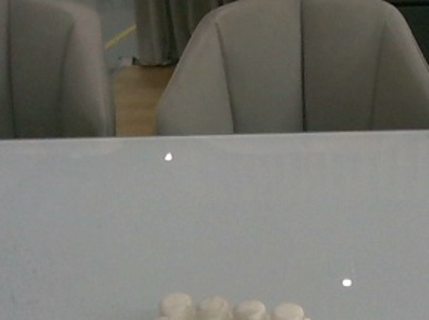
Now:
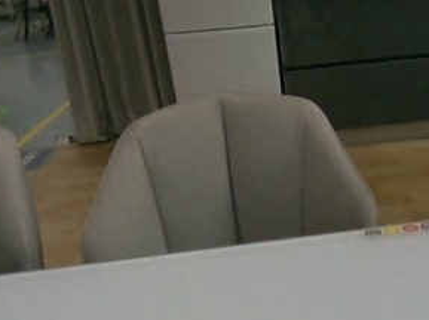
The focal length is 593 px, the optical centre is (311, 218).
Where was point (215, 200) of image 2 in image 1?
[287, 95]
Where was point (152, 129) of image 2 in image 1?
[230, 18]
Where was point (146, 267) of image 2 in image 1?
[218, 142]
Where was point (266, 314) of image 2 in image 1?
[335, 189]
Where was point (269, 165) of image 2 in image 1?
[343, 63]
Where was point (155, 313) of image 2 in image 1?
[226, 179]
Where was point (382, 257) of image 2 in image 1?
out of view
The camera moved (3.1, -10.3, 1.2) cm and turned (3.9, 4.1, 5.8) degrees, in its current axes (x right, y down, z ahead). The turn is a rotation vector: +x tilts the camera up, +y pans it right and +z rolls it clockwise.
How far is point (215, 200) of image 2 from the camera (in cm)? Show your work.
Same point in image 1: (287, 95)
Lens distortion: small
Without the rotation = (287, 95) rotated by (-3.9, -4.1, -5.8) degrees = (235, 141)
Disparity in y = 141 − 200 = -59 px
Pixels from centre = 141 − 218 = -77 px
Depth = (focal length × move down − pixels from centre × move ahead) / disparity = (593 × (-10.3) − (-77) × 1.2) / (-59) = (-6107.9 − (-92.4)) / (-59) = -6015.5 / (-59) = 102.0 cm
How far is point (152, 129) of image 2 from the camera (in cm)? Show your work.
Same point in image 1: (230, 18)
Lens distortion: small
Without the rotation = (230, 18) rotated by (-3.9, -4.1, -5.8) degrees = (171, 71)
Disparity in y = 71 − 129 = -58 px
Pixels from centre = 71 − 218 = -147 px
Depth = (focal length × move down − pixels from centre × move ahead) / disparity = (593 × (-10.3) − (-147) × 1.2) / (-58) = (-6107.9 − (-176.4)) / (-58) = -5931.5 / (-58) = 102.3 cm
